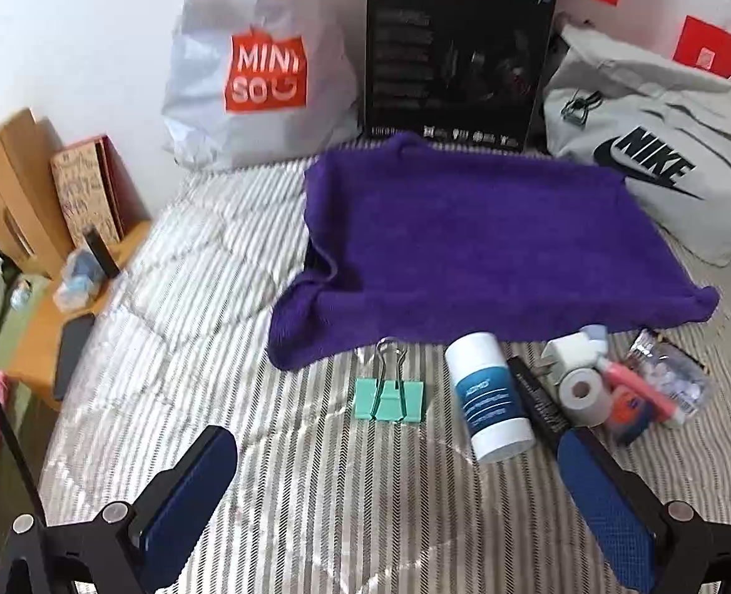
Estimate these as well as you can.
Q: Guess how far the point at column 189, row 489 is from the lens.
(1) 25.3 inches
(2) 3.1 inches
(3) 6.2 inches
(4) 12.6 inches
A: 2
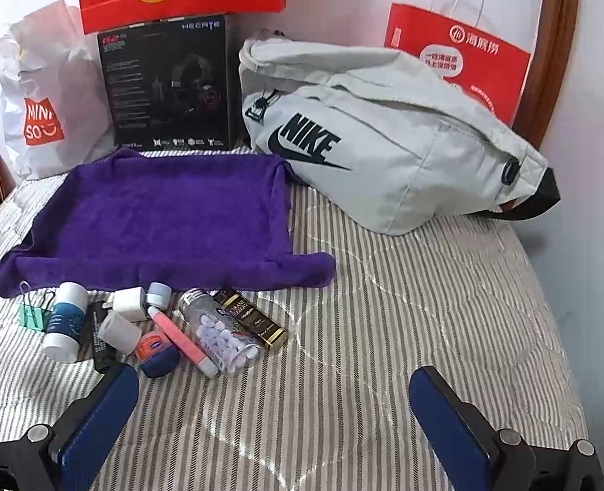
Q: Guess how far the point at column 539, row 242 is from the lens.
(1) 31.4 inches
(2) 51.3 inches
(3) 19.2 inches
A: 3
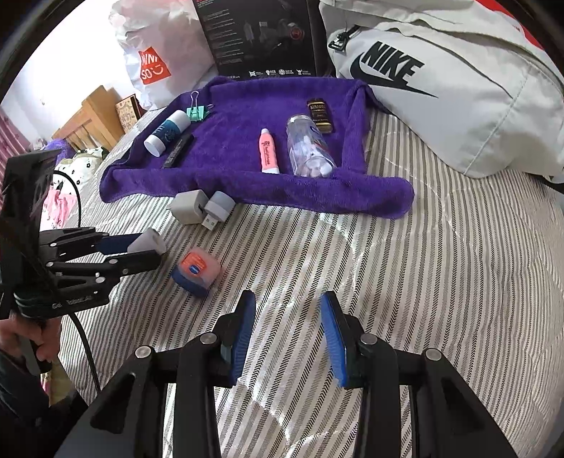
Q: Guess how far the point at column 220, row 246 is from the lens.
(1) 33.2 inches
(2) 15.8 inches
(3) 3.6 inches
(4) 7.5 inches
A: 4
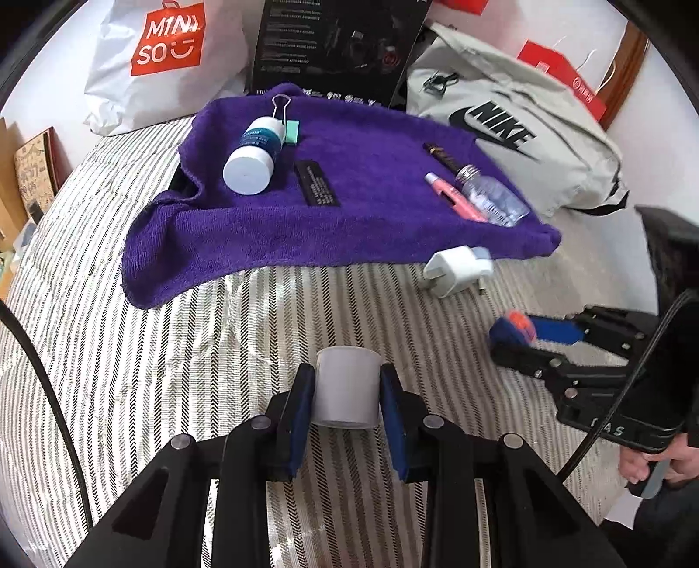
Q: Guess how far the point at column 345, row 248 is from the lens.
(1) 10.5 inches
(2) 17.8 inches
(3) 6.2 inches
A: 3
